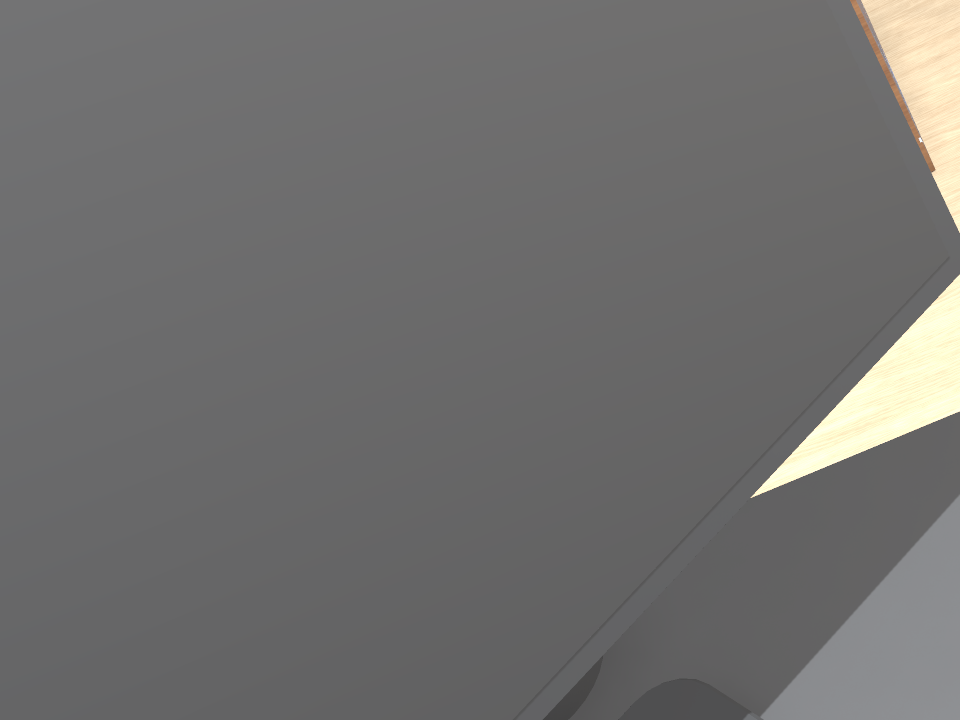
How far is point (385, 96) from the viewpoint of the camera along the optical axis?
1.750 feet

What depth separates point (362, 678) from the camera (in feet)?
1.927

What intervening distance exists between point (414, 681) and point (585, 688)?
227mm

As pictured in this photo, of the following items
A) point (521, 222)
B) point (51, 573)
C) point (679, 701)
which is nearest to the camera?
point (51, 573)

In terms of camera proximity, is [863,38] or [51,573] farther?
[863,38]

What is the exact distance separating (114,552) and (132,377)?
0.053 meters

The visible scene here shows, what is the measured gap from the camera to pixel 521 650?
621mm

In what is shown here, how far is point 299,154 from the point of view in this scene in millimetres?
523

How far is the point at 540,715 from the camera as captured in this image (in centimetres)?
63.5

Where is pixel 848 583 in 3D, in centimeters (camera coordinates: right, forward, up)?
(16.1, 78.1, -9.8)

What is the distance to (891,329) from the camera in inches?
26.72

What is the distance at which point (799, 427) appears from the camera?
2.186 ft

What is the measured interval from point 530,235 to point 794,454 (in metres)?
1.385

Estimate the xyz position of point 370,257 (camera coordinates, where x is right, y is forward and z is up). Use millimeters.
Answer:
(-33, 546, 31)

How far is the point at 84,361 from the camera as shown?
1.654 feet

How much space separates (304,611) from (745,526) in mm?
325

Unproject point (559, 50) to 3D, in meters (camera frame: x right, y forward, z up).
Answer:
(0.025, 0.563, 0.097)

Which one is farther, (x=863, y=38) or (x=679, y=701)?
(x=679, y=701)

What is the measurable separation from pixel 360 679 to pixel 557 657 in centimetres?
8.0

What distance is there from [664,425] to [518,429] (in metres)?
0.063

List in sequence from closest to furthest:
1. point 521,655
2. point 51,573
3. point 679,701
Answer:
point 51,573
point 521,655
point 679,701

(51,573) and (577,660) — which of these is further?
(577,660)

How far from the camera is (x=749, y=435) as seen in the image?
0.653m
